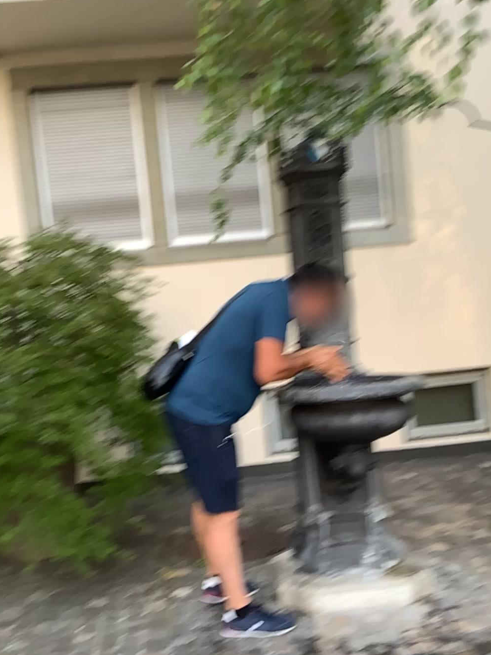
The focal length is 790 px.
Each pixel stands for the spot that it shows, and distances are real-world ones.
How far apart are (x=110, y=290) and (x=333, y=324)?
1387 mm

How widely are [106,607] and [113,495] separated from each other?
25.4 inches

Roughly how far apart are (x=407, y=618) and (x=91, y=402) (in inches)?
74.7

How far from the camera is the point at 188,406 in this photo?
3225 millimetres

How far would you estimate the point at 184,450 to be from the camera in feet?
10.8

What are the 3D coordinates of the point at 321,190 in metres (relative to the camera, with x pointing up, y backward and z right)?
(0.62, -3.68, 0.35)

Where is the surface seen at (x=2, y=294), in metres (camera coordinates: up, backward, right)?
(0.16, -3.97, -1.22)

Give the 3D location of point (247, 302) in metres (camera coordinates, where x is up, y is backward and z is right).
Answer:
(0.10, -3.17, 0.01)

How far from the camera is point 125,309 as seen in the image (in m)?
4.35

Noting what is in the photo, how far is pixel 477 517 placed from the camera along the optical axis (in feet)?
14.8

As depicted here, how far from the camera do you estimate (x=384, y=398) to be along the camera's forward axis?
3.20 meters

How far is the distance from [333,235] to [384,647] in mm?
1802

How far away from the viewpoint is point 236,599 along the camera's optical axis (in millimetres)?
3324

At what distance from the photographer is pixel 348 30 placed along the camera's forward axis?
3029 mm

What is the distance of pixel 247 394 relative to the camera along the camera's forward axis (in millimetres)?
3293

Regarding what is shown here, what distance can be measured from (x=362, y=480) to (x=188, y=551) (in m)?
1.34

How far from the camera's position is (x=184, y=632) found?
3354 mm
